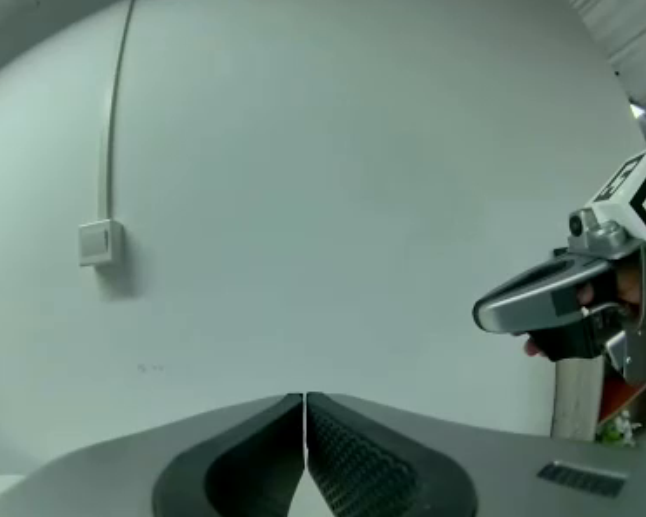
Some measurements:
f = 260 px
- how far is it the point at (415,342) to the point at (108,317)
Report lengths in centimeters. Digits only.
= 64.1
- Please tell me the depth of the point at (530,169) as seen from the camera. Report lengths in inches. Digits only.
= 22.3
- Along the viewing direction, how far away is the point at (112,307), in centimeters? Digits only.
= 45.1
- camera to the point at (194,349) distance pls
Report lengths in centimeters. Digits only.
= 46.2
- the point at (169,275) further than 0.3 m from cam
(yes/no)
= Yes.
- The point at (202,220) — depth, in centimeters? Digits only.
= 48.4
